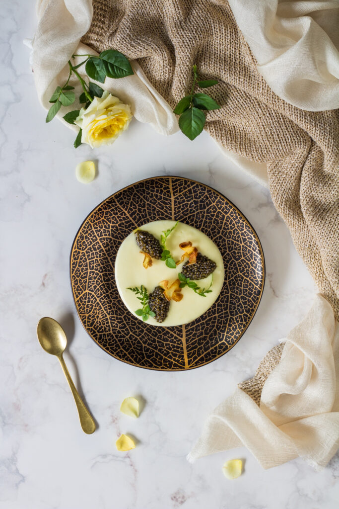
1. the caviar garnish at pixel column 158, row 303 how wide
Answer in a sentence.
The caviar garnish at pixel column 158, row 303 is roughly 2.4 centimetres across.
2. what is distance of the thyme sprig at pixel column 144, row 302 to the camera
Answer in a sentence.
The z-distance from the camera to the thyme sprig at pixel column 144, row 302 is 58.0 centimetres.
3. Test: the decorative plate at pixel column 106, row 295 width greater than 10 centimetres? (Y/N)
Y.
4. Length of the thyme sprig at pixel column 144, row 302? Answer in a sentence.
The true length of the thyme sprig at pixel column 144, row 302, not its pixel size, is 4.2 centimetres.
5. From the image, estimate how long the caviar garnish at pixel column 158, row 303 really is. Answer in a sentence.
Measured along its longest side, the caviar garnish at pixel column 158, row 303 is about 4.4 centimetres.
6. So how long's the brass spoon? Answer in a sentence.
In the real world, the longest dimension of the brass spoon is about 16.1 centimetres.
